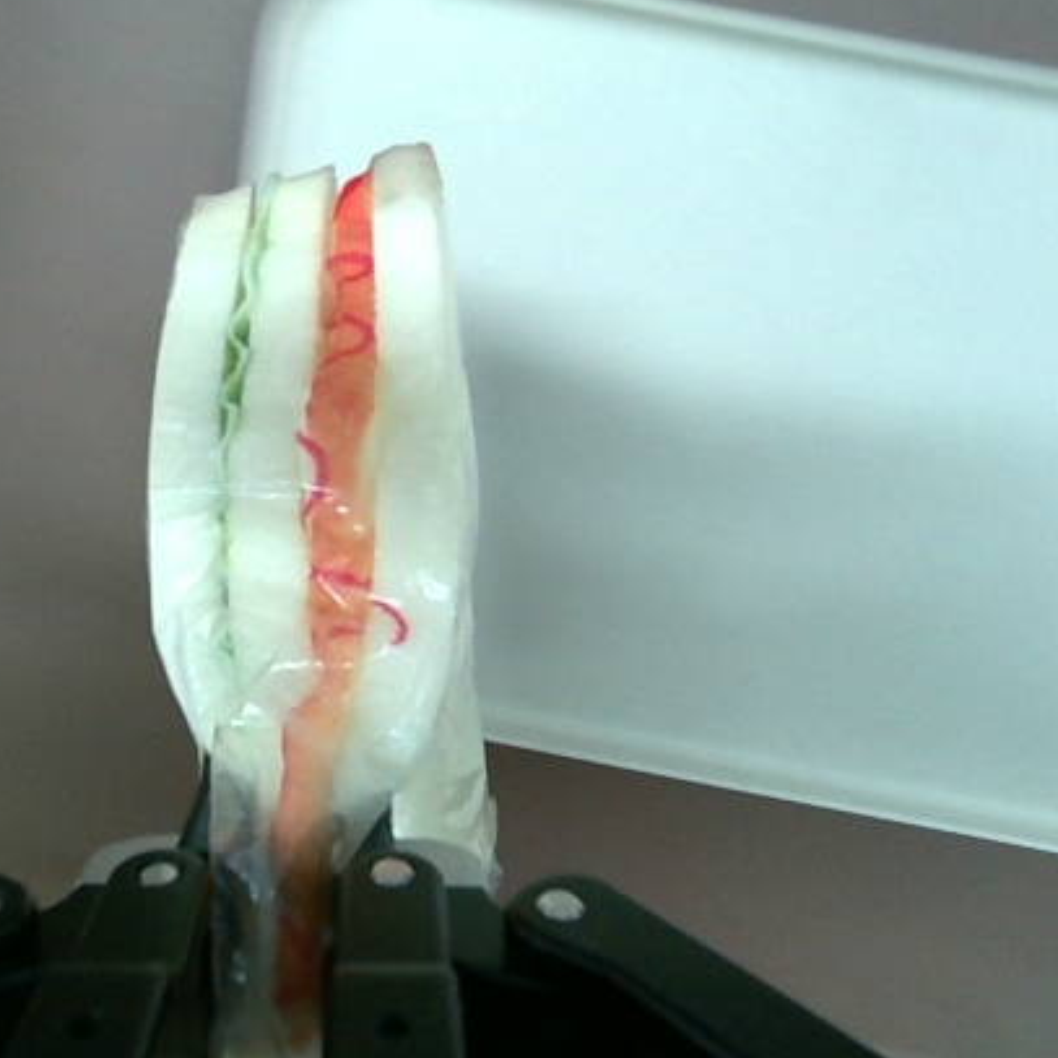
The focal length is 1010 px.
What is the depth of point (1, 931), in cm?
10.5
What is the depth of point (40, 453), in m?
0.378
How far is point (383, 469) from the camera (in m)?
0.144
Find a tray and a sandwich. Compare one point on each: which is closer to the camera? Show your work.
Tray: pixel (791, 380), depth ≈ 34.4 cm
Sandwich: pixel (318, 539), depth ≈ 14.1 cm
Compare the depths: 14.1 < 34.4
Closer: sandwich
